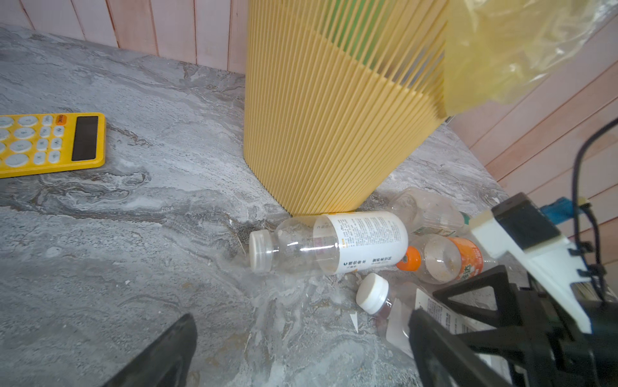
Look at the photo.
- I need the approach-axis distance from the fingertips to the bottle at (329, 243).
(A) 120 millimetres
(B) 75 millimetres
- A
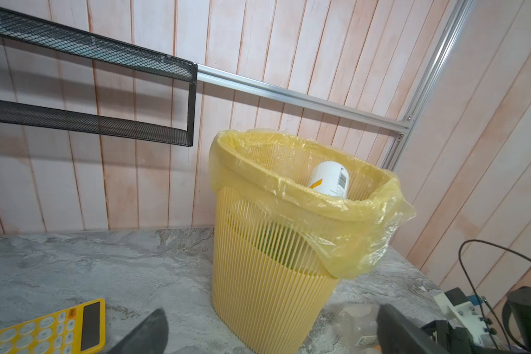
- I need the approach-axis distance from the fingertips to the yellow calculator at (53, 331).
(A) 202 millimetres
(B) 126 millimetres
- B
